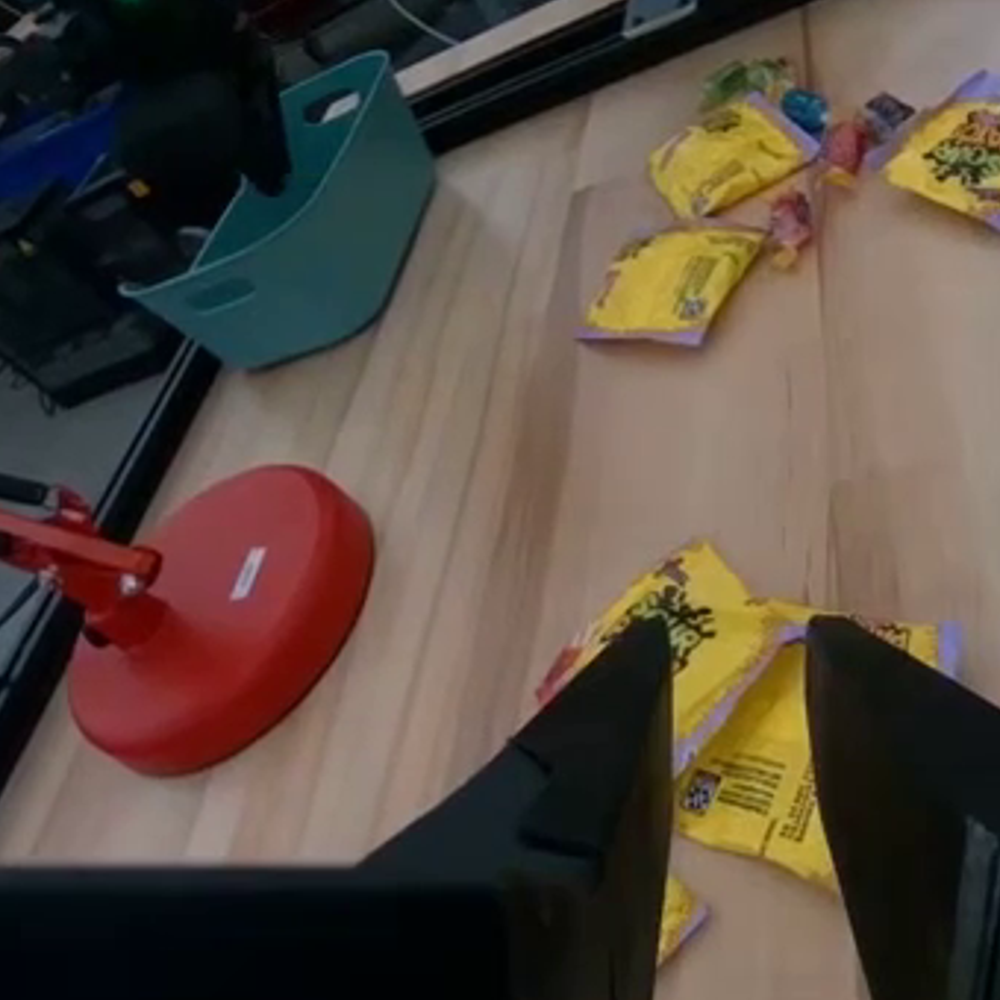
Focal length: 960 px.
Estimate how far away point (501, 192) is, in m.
0.581
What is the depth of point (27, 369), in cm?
282.6
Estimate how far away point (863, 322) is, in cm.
37.4
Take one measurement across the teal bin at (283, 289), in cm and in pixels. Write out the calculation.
Actual size ~ 19.1 cm
Edge pixels: (211, 351), (407, 108)
Size in pixels = sqrt((407 - 211)**2 + (351 - 108)**2) = 312 px
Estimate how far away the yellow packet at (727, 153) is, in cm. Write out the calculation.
Actual size ~ 7.2 cm
Edge pixels: (659, 188), (788, 123)
Size in pixels = sqrt((788 - 659)**2 + (188 - 123)**2) = 144 px
Distance from the camera = focal length * actual size / size in pixels = 960 * 7.2 / 144 = 48.0 cm
